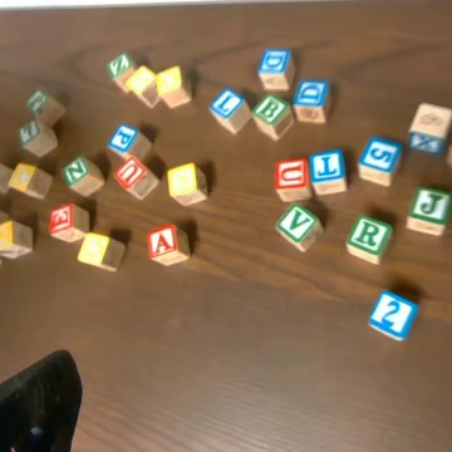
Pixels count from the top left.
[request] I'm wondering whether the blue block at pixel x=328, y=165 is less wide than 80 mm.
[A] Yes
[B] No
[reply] A
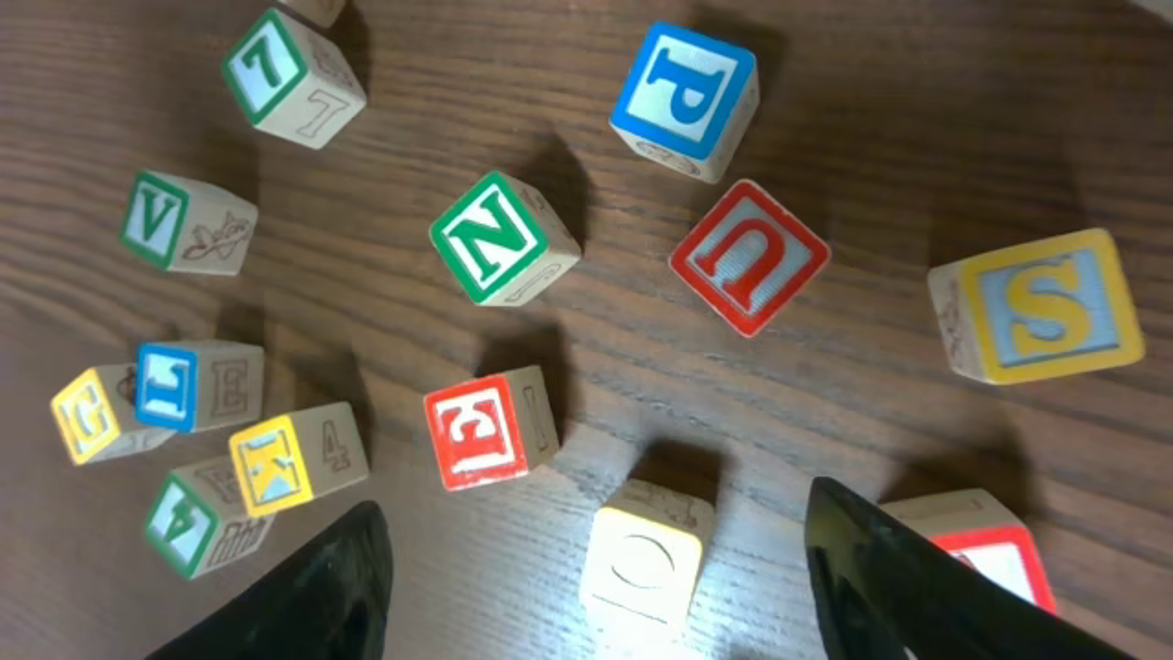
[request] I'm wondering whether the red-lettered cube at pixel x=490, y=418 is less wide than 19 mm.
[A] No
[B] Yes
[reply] A
